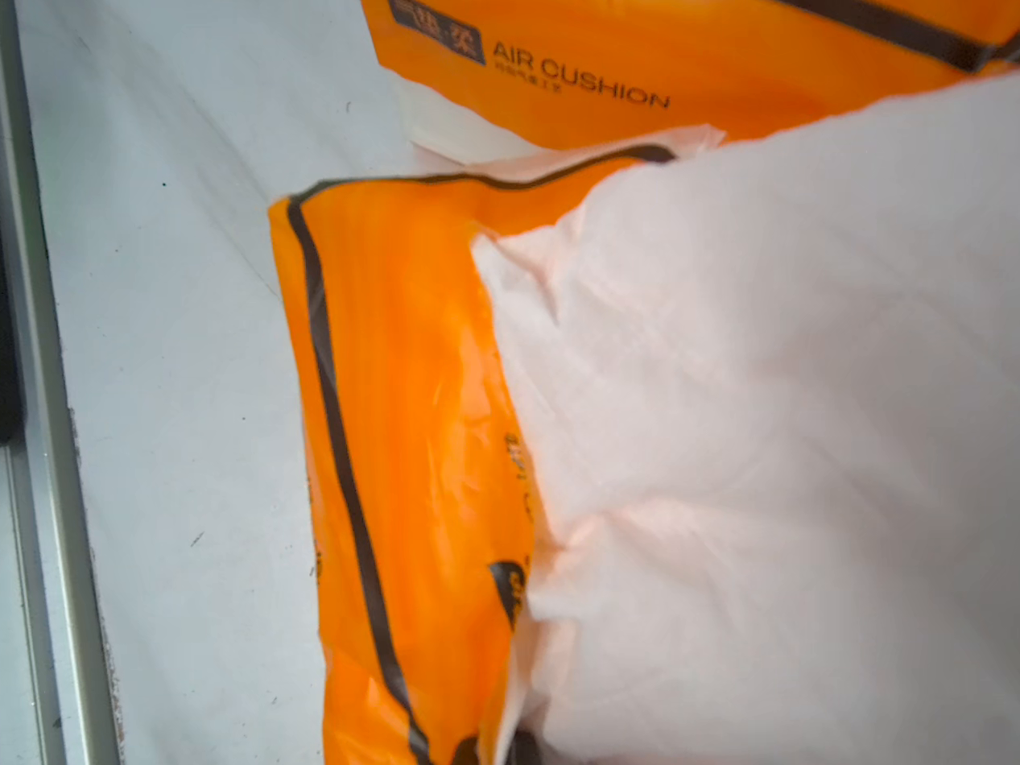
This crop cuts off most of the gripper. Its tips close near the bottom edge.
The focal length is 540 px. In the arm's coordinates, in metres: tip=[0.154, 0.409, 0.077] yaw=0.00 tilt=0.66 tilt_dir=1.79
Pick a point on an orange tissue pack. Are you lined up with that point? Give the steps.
Orange tissue pack: at (705, 49)
Spot straight below the gripper: (536, 686)
Offset right in the picture ≈ 0.041 m
Offset up in the picture ≈ 0.122 m
Picture right, in the arm's axes = (cos(yaw), sin(yaw)) = (cos(0.00), sin(0.00)) = (1.000, 0.000)
Picture up, in the arm's axes = (-sin(yaw), cos(yaw)) = (0.000, 1.000)
Move = offset right · picture right + offset up · picture up = 0.041 · (1.000, 0.000) + 0.122 · (0.000, 1.000) = (0.041, 0.122) m
Target = tip + move = (0.154, 0.409) + (0.041, 0.122) = (0.195, 0.531) m
Distance to move = √(0.041² + 0.122²) = 0.129 m
Lined up (within 0.02 m)? 0.129 ≥ 0.02, so no
